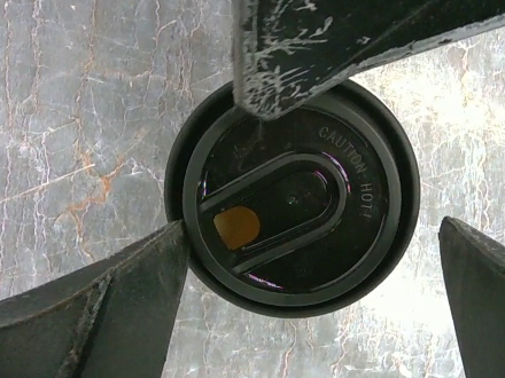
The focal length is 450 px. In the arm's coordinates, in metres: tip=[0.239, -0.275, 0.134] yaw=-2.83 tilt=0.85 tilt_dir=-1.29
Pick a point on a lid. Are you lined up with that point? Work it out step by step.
Lid: pixel (295, 206)
Going straight down, the gripper lands at: (313, 230)
Offset right in the image ~ -0.006 m
Offset up in the image ~ 0.008 m
Image right, in the arm's axes = (cos(yaw), sin(yaw)) = (cos(-2.83), sin(-2.83)) = (-0.952, -0.307)
Image up, in the arm's axes = (-sin(yaw), cos(yaw)) = (0.307, -0.952)
Move = offset right * image right + offset up * image up = -0.006 * (-0.952, -0.307) + 0.008 * (0.307, -0.952) = (0.008, -0.006) m
Target = tip + move = (0.239, -0.275) + (0.008, -0.006) = (0.247, -0.281) m
Distance to move = sqrt(0.008**2 + (-0.006)**2) = 0.010 m
Lined up (within 0.02 m)? 0.010 < 0.02, so yes
